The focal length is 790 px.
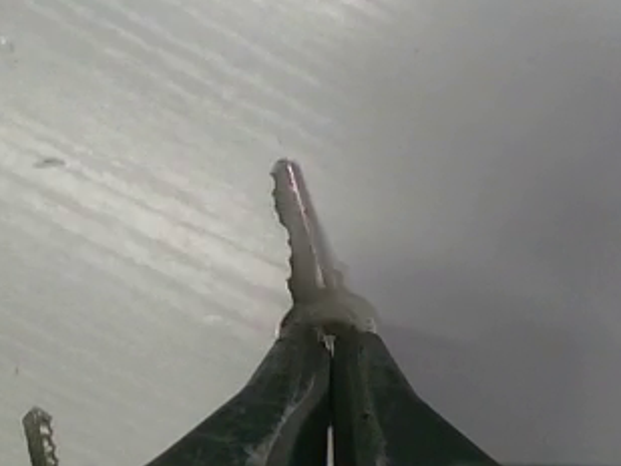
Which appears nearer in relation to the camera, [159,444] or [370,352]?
[370,352]

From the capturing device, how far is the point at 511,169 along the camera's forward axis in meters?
0.15

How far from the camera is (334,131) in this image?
15.4 cm

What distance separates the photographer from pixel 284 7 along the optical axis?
14.9 cm

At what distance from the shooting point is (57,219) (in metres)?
0.17

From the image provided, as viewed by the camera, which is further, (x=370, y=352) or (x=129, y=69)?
(x=129, y=69)

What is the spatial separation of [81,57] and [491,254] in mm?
89

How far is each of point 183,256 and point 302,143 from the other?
0.03m

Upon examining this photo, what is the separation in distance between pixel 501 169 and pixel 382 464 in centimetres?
8.5

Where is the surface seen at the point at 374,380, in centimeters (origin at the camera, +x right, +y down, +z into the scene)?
(0.9, 2.1, 10.9)

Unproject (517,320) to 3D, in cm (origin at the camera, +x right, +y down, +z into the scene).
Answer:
(4.2, 1.8, 15.8)

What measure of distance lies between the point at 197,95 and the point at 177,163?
0.01 metres

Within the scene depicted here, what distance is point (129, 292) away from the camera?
16.6cm

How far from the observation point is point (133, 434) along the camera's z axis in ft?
0.57

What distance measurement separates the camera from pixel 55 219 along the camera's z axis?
165 mm

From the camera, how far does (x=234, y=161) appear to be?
0.16 m

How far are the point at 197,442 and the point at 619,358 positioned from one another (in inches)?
4.02

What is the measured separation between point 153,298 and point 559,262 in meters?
0.08

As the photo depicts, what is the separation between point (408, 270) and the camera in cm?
15.8

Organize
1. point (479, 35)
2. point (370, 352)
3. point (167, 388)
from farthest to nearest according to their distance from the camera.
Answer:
point (167, 388)
point (479, 35)
point (370, 352)

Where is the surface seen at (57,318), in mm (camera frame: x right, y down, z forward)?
(-54, 18, 170)

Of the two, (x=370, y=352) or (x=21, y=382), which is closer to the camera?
(x=370, y=352)

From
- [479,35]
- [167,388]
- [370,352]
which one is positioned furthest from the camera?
[167,388]
